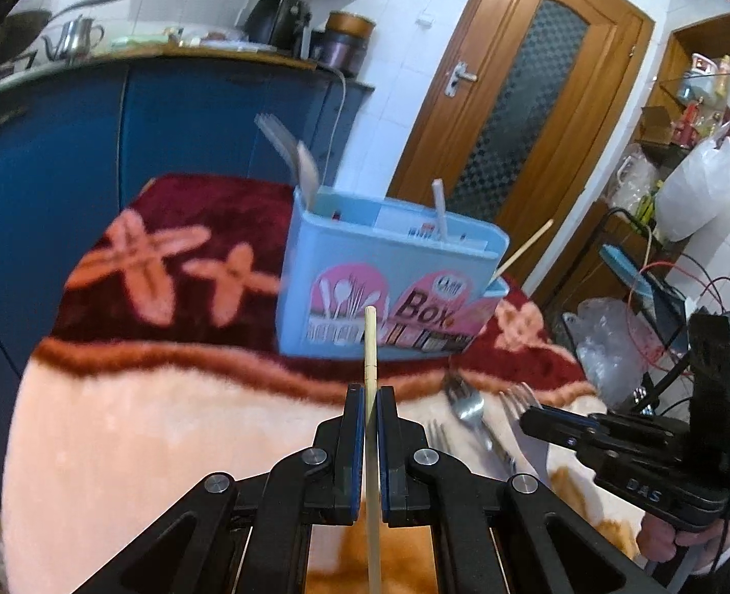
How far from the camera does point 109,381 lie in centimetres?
15.3

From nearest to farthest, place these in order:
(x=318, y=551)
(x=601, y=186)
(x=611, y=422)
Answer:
1. (x=318, y=551)
2. (x=611, y=422)
3. (x=601, y=186)

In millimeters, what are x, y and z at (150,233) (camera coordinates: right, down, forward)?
(-229, -70, 275)

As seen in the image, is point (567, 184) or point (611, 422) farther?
point (567, 184)

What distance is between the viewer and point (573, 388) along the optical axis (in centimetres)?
30.7

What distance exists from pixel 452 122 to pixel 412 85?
0.289m

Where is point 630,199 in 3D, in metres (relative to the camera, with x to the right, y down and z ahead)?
(1.047, -0.407, 0.875)

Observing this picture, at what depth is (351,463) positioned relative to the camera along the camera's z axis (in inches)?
2.91

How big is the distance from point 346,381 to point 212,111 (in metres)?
0.741

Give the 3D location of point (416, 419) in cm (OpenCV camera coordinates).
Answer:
(3.8, 8.9, 21.6)

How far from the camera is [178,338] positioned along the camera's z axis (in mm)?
206

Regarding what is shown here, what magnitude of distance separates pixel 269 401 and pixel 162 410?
72mm

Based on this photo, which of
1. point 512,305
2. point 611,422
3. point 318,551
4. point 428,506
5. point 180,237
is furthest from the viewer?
point 512,305

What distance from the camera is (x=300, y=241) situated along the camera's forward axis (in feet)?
0.596

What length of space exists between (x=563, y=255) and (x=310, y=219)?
4.763 feet

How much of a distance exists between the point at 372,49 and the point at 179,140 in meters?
1.164

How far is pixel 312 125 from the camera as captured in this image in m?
1.100

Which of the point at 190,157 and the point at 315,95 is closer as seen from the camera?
the point at 190,157

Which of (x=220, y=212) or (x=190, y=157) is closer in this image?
(x=220, y=212)

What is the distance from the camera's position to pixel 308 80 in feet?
2.885

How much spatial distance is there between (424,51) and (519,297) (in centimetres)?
136.6

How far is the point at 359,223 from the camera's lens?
0.242 meters

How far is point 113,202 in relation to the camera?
1.576 feet
